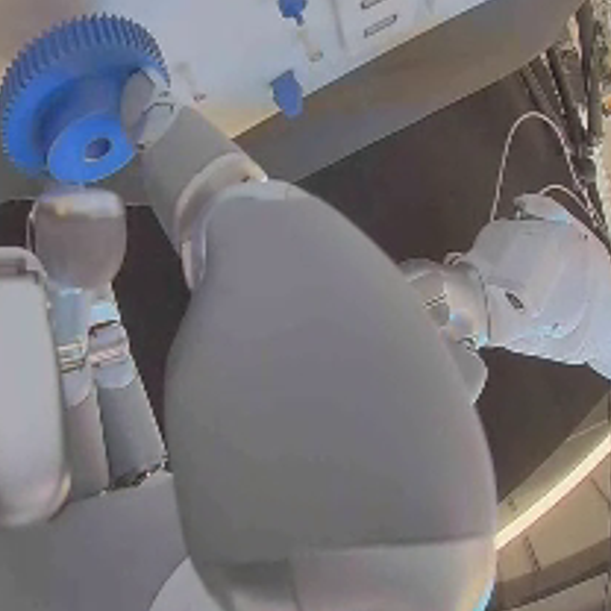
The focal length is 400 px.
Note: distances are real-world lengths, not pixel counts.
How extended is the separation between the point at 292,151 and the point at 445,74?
211mm

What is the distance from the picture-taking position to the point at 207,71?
215 millimetres

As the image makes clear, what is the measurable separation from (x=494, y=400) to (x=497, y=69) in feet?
2.835

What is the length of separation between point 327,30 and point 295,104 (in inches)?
1.97

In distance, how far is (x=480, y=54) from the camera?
16.71 inches

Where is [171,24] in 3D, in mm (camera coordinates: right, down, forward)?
(-58, -106, 159)

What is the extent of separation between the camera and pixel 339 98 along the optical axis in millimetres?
384

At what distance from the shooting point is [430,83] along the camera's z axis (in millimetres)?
464

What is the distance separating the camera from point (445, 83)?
0.498 m

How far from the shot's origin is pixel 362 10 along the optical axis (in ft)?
0.694

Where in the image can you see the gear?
(86, 107)

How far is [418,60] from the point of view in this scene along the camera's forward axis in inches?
14.38

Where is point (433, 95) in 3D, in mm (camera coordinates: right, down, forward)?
(192, -228, 530)

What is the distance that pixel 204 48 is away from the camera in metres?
0.191
